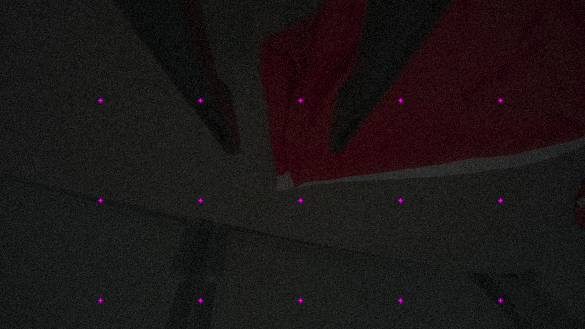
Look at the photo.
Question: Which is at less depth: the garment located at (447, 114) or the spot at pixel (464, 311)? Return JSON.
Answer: {"result": "garment located at (447, 114)"}

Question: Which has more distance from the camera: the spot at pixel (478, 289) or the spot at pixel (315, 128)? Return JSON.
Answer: {"result": "spot at pixel (478, 289)"}

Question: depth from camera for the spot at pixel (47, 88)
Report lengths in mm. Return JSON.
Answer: {"result_mm": 166}

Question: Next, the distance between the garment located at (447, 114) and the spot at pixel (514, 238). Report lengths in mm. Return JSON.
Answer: {"result_mm": 280}

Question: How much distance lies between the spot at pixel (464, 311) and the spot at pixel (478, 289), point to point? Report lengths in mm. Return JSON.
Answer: {"result_mm": 224}

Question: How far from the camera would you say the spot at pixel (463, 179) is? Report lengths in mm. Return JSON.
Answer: {"result_mm": 245}

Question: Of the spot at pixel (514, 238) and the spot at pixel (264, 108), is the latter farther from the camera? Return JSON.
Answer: {"result": false}

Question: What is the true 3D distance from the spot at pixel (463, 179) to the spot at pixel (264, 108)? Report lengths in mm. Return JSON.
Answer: {"result_mm": 228}

